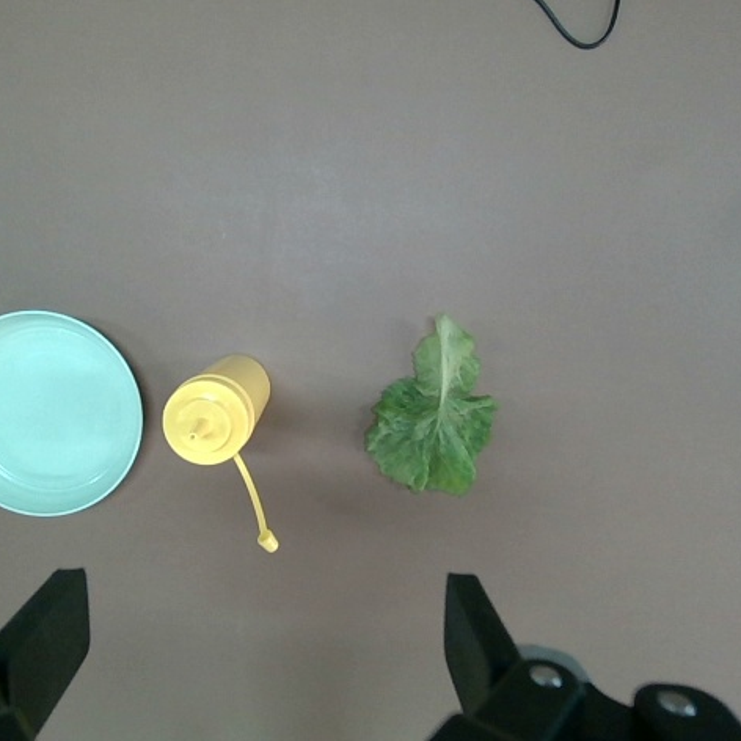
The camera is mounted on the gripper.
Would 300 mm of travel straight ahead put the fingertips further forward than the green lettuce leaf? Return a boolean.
false
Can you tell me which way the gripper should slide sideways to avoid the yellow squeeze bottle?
right
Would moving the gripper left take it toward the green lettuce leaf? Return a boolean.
false
